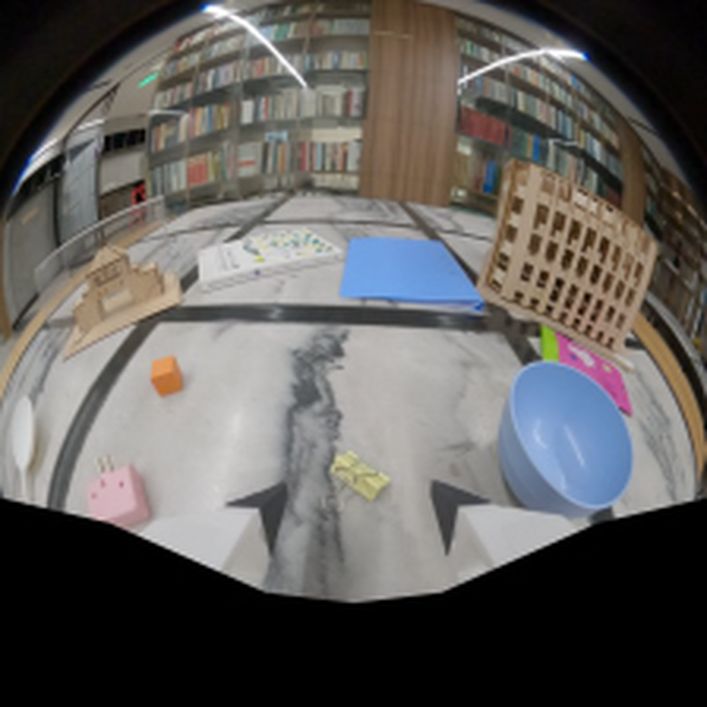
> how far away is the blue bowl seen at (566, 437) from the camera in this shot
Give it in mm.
Approximately 206 mm.
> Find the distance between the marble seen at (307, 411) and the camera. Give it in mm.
Approximately 249 mm.
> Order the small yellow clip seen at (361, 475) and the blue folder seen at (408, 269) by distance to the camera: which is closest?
The small yellow clip.
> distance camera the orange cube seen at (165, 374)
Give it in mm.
Approximately 235 mm.
